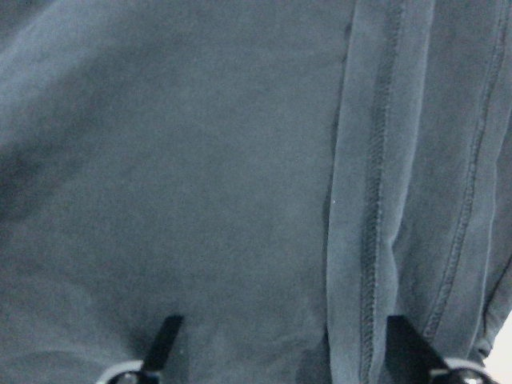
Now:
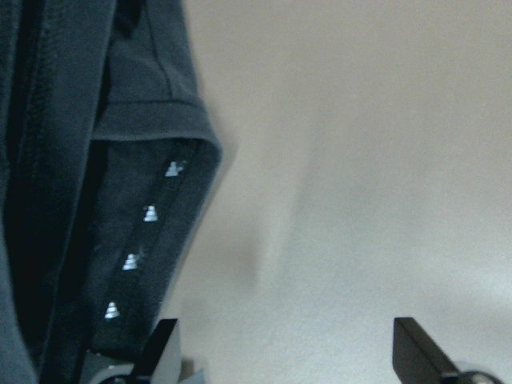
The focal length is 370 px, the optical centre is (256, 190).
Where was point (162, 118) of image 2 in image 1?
out of view
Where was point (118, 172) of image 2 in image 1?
out of view
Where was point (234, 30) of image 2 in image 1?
out of view
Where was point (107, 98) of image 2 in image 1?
out of view
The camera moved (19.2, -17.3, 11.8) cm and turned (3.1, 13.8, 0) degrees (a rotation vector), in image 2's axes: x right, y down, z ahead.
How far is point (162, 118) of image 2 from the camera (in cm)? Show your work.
In image 1: out of view, so can't triangulate
Depth: about 17.5 cm
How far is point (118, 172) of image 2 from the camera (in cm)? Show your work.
In image 1: out of view, so can't triangulate
Depth: about 18.8 cm
